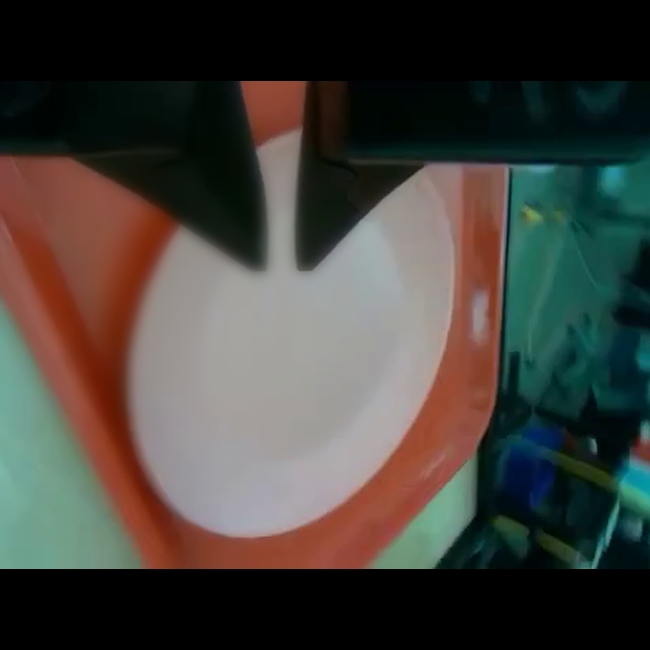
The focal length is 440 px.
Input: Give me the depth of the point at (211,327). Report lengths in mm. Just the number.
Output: 221
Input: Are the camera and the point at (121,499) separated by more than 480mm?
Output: No
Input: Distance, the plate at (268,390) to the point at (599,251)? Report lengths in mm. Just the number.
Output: 3649
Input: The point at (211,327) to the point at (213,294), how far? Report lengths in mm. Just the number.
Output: 17
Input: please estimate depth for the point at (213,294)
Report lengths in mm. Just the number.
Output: 218
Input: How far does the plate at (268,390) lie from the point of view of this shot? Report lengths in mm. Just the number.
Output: 257
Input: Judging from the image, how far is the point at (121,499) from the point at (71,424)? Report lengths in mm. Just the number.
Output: 45
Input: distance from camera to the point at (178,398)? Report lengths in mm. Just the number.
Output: 212
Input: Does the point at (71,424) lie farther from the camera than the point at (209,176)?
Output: Yes
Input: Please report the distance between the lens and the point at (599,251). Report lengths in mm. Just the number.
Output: 3201
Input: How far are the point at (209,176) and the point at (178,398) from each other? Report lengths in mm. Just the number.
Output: 162
